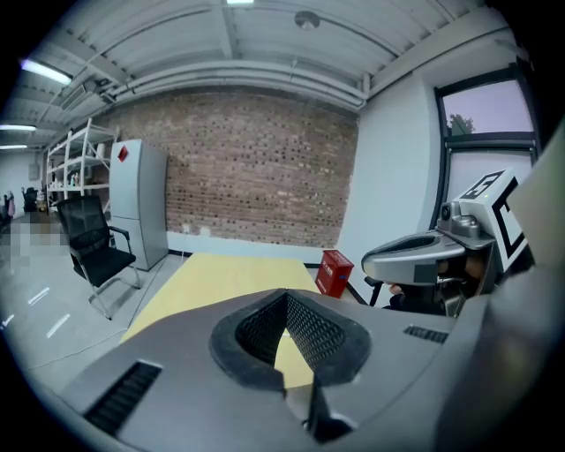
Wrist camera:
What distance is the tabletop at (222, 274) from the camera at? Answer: Its depth is about 19.6 inches.
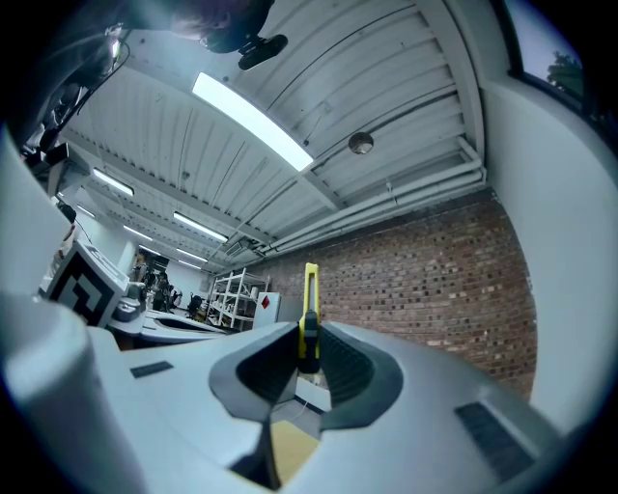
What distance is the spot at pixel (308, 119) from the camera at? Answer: Its depth is about 42.3 inches.
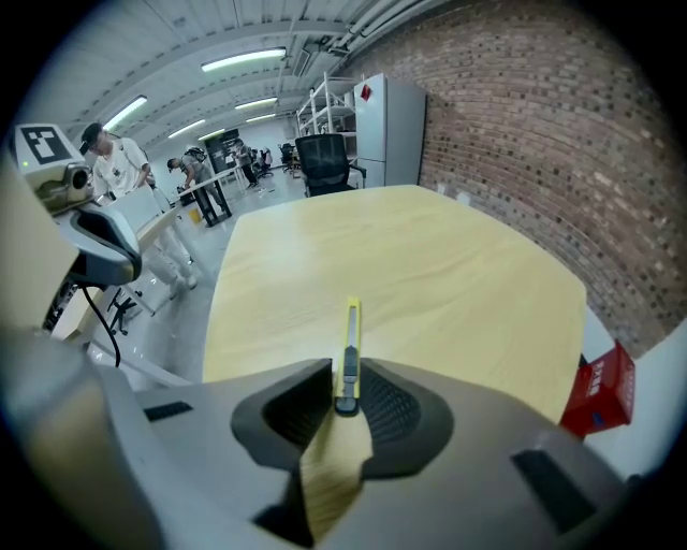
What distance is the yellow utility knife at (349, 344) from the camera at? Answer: Its depth is about 4.8 inches.
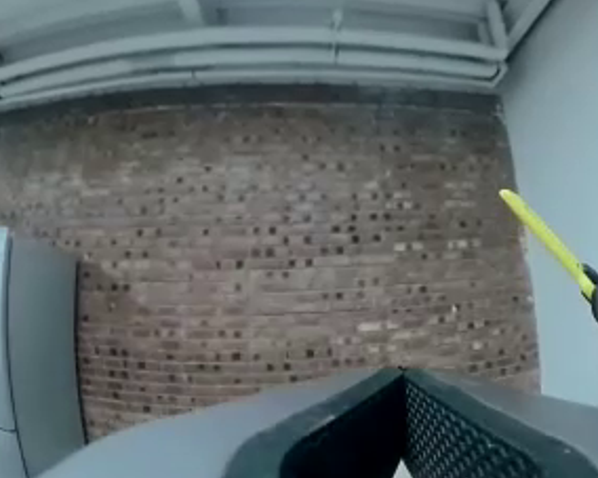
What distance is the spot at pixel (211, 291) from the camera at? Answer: Its depth is about 66.2 inches.
